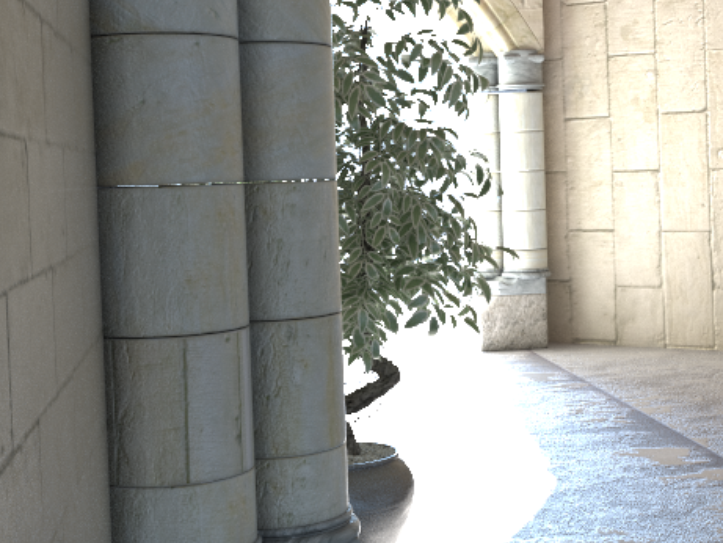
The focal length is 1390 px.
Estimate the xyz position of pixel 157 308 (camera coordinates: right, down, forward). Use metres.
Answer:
(-0.31, 0.06, 2.16)

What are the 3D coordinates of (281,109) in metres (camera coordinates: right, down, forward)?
(-0.13, -0.27, 2.32)

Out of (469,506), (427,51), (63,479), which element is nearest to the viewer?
(63,479)

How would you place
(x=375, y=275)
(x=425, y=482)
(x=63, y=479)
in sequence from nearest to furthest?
(x=63, y=479) < (x=375, y=275) < (x=425, y=482)

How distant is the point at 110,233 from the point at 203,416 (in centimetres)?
32

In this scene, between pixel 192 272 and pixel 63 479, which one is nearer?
pixel 63 479

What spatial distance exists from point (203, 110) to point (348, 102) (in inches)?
50.3

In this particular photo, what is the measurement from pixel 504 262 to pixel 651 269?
0.88 m

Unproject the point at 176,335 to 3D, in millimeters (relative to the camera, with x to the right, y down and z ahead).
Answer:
(-282, 97, 2166)

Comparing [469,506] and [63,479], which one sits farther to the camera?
[469,506]

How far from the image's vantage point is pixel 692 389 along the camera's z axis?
6.47 m

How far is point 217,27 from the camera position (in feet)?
7.16

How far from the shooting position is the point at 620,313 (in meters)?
8.16

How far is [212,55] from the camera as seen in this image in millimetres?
2175

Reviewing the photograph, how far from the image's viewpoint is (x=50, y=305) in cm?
153

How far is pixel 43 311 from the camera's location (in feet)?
4.79

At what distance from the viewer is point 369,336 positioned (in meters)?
3.54

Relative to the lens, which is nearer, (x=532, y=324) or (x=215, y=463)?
(x=215, y=463)

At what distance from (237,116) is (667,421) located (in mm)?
3867

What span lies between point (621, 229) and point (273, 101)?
602 centimetres

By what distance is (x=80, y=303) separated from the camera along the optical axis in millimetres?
1860

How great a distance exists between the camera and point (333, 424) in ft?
7.92

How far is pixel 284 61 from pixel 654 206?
593 cm
